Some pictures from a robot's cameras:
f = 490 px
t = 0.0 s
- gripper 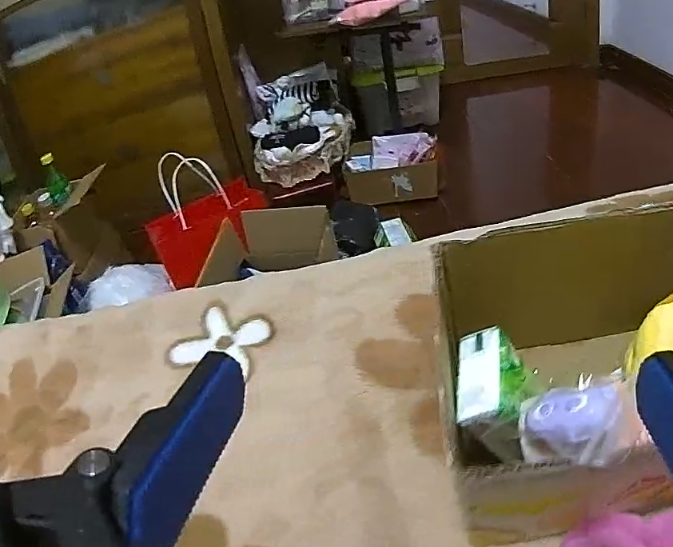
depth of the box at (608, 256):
26.6 centimetres
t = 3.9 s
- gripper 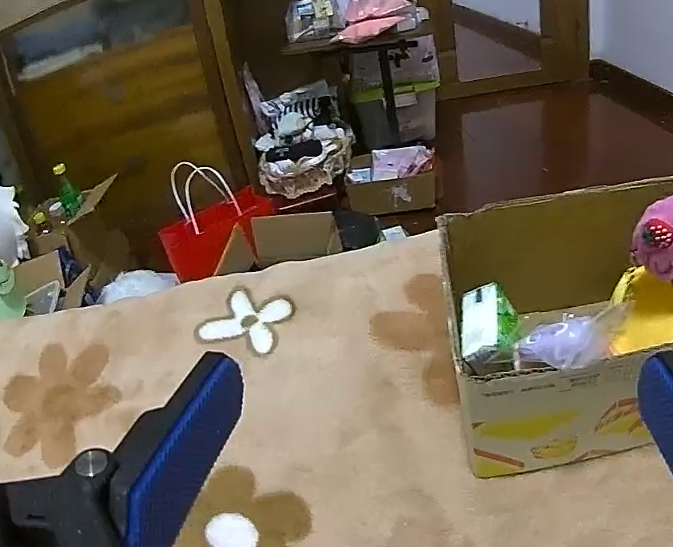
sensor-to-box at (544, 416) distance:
23.4 centimetres
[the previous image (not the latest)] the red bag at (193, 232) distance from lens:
85.2 centimetres
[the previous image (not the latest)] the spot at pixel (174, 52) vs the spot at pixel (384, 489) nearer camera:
the spot at pixel (384, 489)
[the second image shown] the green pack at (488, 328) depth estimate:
27.8 centimetres
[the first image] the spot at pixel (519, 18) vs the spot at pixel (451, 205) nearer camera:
the spot at pixel (451, 205)
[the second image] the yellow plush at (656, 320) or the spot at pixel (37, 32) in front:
the yellow plush at (656, 320)
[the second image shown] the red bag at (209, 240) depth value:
90.2 centimetres
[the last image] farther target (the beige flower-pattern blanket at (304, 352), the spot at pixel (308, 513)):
the beige flower-pattern blanket at (304, 352)
